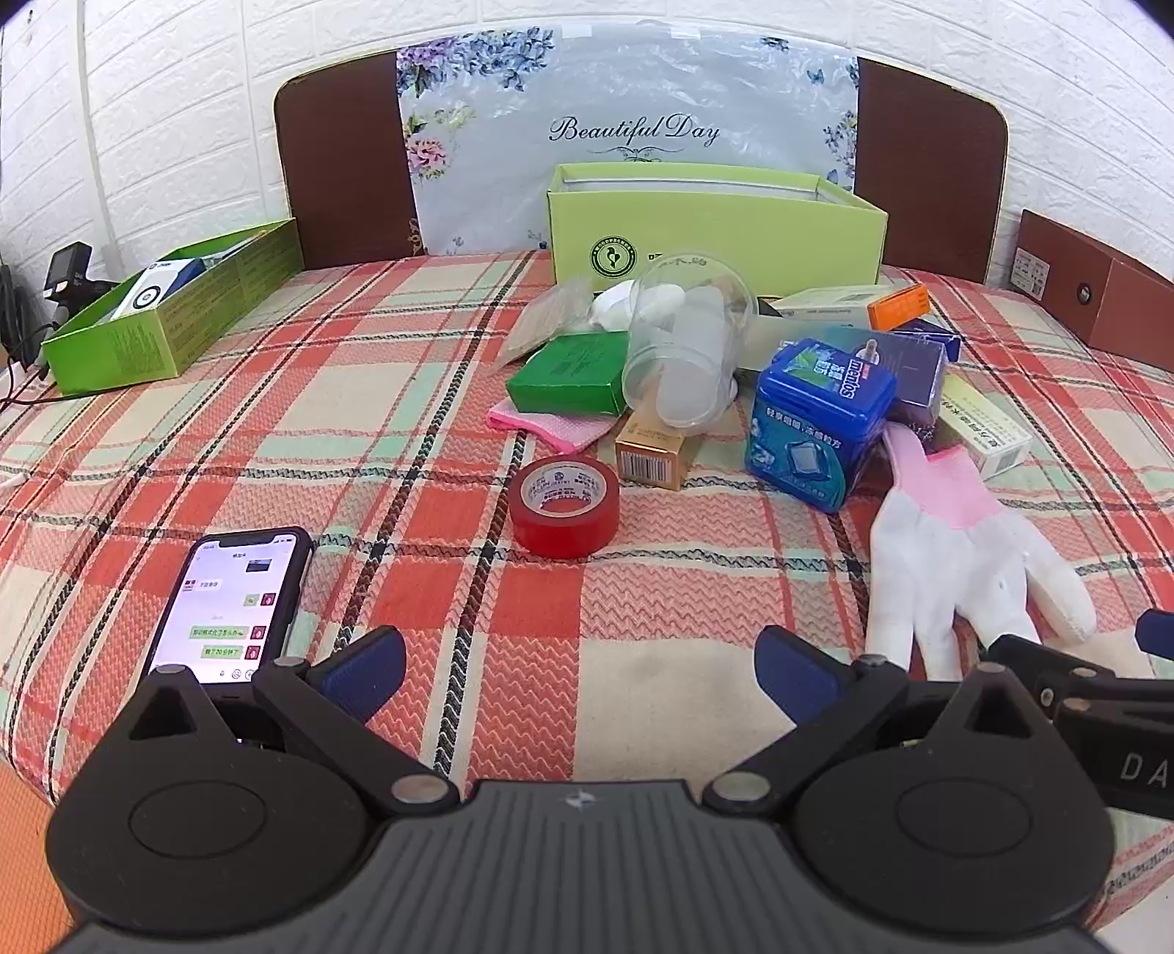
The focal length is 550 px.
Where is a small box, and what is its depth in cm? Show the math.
Location: (654, 455)
Edge pixels: (617, 437), (688, 469)
Size in the image = √((688 - 617)² + (469 - 437)²) = 78 px
Actual size ≈ 3.5 cm
Depth = focal length · actual size / size in the image = 550 · 3.5 / 78 = 24.7 cm
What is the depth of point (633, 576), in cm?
20.8
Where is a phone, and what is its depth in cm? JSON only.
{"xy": [230, 610], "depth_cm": 19.3}
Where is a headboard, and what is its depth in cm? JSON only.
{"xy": [931, 144], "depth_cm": 42.0}
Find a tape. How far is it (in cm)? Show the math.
Location: (564, 501)
Edge pixels: (508, 507), (618, 507)
Size in the image = 618 - 508 = 110 px
Actual size ≈ 4.5 cm
Depth = focal length · actual size / size in the image = 550 · 4.5 / 110 = 22.5 cm
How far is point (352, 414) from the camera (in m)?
0.31
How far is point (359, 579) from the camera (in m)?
0.21
